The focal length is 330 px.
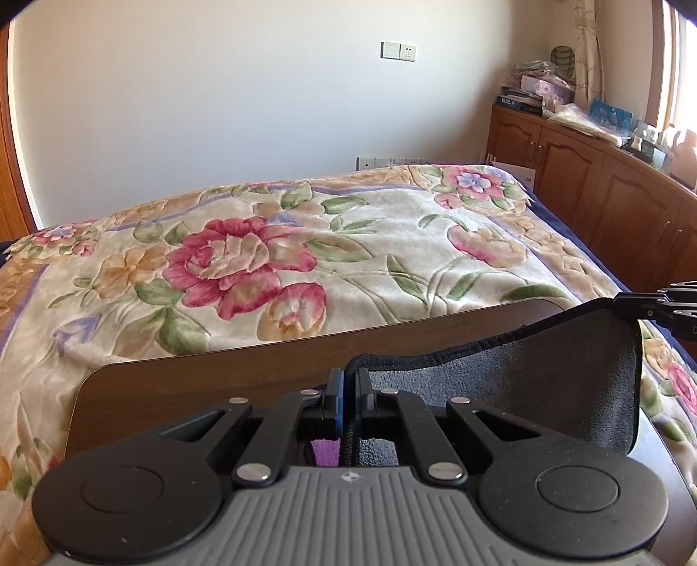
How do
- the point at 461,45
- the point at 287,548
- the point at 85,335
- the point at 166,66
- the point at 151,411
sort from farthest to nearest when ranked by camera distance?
the point at 461,45
the point at 166,66
the point at 85,335
the point at 151,411
the point at 287,548

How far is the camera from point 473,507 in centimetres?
4.9

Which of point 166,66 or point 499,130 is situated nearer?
point 166,66

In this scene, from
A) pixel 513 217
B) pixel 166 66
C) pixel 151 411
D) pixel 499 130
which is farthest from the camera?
pixel 499 130

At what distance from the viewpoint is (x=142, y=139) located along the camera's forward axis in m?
1.089

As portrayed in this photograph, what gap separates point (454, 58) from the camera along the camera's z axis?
122.3 cm

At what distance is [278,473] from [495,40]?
6.433ft

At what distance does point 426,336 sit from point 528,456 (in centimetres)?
32.0

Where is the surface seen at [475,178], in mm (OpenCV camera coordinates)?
(344, -345, 816)

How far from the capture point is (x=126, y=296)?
0.430 m

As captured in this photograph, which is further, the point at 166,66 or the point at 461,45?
the point at 461,45

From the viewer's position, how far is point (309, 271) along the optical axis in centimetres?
50.0

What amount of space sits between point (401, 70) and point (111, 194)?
58.98 inches

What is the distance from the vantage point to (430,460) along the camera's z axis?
0.063 meters

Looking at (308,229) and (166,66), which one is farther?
(166,66)

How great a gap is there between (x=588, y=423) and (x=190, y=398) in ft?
1.151

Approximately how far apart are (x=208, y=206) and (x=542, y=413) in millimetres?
702

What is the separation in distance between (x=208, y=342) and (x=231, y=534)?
0.362 metres

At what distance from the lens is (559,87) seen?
1.089 m

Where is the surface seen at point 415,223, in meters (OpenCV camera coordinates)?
(0.127, -0.158, 0.630)

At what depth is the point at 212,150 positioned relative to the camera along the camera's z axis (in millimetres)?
1244

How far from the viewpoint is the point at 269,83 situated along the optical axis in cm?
113.6

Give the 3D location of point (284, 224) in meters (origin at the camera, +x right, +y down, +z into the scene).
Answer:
(-0.132, -0.153, 0.614)
